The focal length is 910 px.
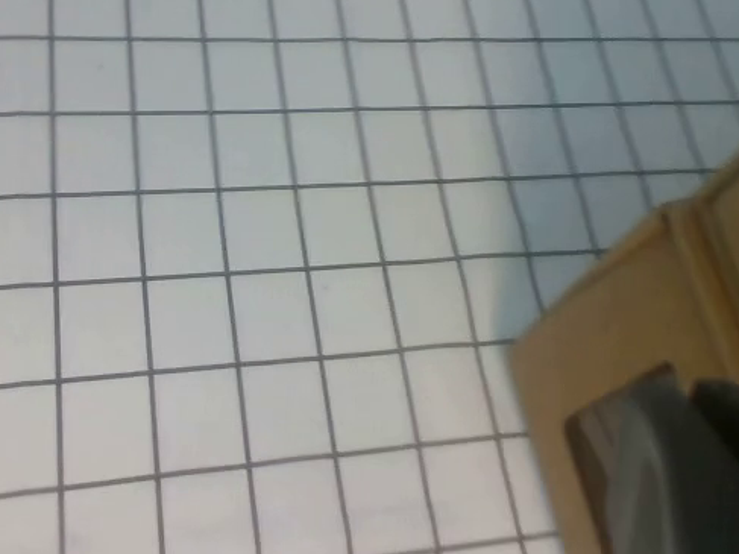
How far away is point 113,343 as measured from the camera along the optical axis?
0.427 m

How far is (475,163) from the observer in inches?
20.57

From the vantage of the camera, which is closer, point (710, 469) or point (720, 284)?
point (710, 469)

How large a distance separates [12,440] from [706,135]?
0.429m

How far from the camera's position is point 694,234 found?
33.1cm

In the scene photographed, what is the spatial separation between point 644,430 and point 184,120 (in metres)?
0.425

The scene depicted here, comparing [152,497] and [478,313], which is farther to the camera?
[478,313]

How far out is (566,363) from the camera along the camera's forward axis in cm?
41.3

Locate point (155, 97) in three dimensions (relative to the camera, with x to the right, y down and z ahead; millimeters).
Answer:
(-116, -98, 495)

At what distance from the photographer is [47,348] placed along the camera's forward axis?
0.420m

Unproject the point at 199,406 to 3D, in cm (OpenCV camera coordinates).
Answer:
(-7.9, 6.0, 42.3)

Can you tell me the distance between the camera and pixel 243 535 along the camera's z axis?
402 mm

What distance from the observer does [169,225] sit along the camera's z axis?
0.462 metres

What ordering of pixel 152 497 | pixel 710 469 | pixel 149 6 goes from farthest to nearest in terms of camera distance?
pixel 149 6
pixel 152 497
pixel 710 469

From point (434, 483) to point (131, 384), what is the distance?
14.9cm

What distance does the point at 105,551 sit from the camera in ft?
1.264

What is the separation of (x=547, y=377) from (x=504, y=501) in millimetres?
62

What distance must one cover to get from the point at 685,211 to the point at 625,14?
0.310m

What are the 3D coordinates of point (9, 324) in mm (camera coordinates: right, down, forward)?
(-166, 22, 421)

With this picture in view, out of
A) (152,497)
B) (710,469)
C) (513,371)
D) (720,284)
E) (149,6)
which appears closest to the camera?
(710,469)

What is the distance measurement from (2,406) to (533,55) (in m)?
0.367

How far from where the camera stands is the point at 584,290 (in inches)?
15.59

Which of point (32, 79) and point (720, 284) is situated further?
point (32, 79)
